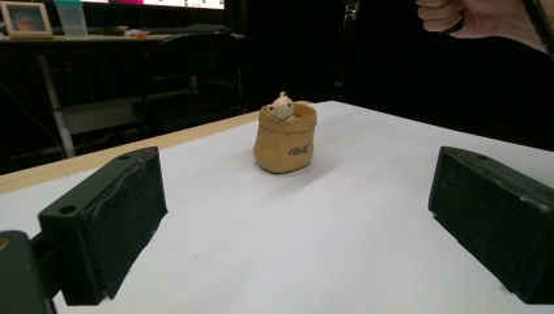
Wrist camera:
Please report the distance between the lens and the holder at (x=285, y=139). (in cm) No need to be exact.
36 cm
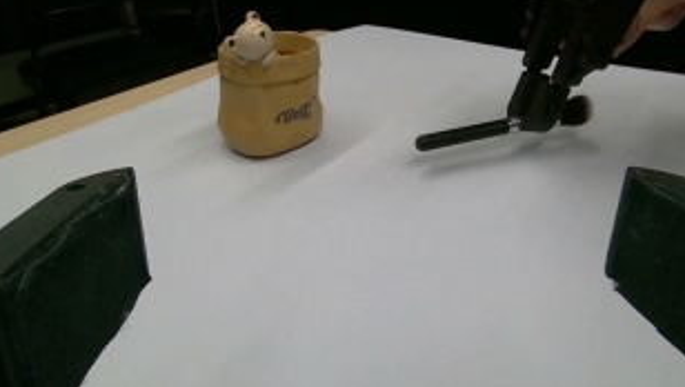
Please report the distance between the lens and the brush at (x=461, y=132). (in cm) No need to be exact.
35 cm
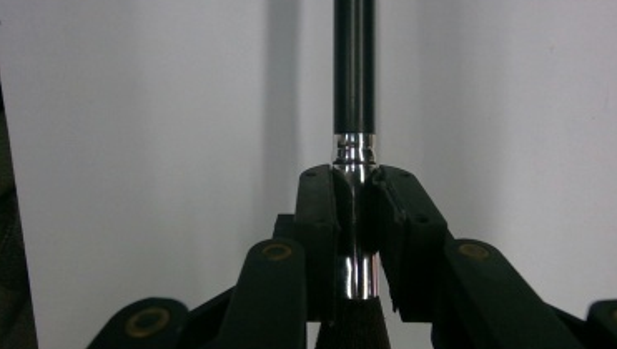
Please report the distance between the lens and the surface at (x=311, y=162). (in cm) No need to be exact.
15 cm
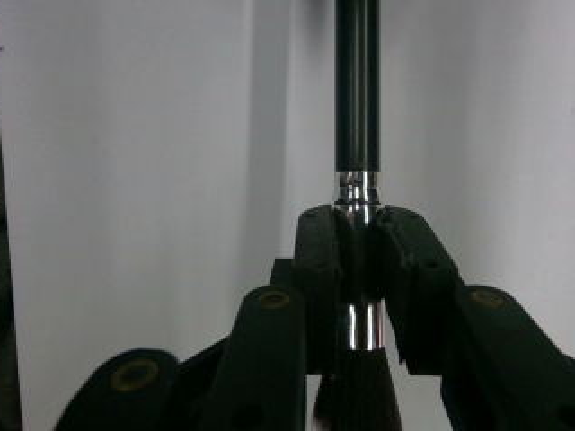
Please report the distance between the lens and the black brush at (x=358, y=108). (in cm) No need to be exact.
8 cm
